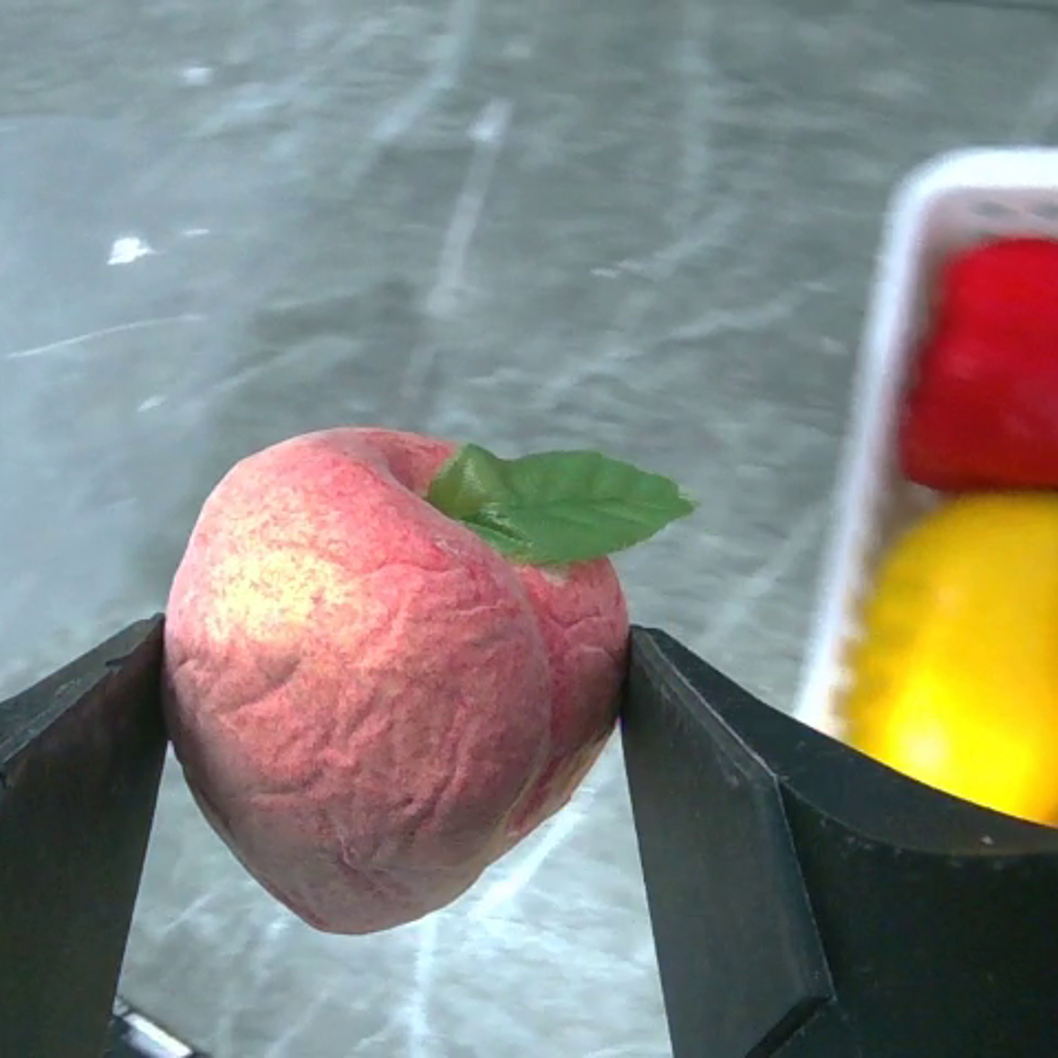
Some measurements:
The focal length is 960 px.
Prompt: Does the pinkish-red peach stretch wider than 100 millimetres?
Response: No.

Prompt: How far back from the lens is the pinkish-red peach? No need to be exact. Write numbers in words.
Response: One hundred eleven millimetres.

